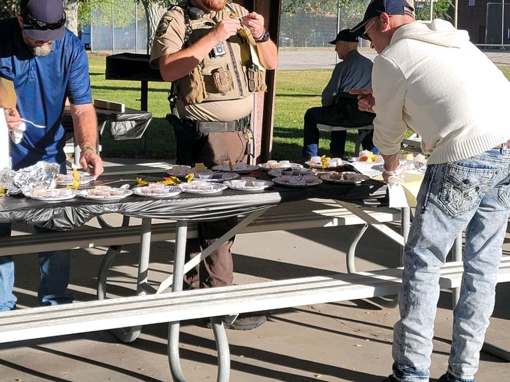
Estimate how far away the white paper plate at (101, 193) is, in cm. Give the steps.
Edge pixels: (78, 193), (132, 193)
True span ≈ 22.1 cm
Span in pixels = 132 - 78 = 54 px
Focal length ≈ 830 px
Distance from the camera = focal length * true span / span in pixels = 830 * 22.1 / 54 = 339.7 cm
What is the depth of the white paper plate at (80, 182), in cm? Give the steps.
Edge pixels: (55, 181), (94, 179)
True span ≈ 17.3 cm
Span in pixels = sqrt((94 - 55)^2 + (181 - 179)^2) = 39 px
Distance from the camera = focal length * true span / span in pixels = 830 * 17.3 / 39 = 368.2 cm
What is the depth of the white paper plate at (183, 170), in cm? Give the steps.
Edge pixels: (168, 168), (203, 170)
True span ≈ 16.8 cm
Span in pixels = sqrt((203 - 168)^2 + (170 - 168)^2) = 35 px
Distance from the camera = focal length * true span / span in pixels = 830 * 16.8 / 35 = 398.4 cm
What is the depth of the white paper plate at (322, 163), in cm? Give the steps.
Edge pixels: (304, 163), (344, 162)
True span ≈ 20.2 cm
Span in pixels = sqrt((344 - 304)^2 + (163 - 162)^2) = 40 px
Distance from the camera = focal length * true span / span in pixels = 830 * 20.2 / 40 = 419.1 cm
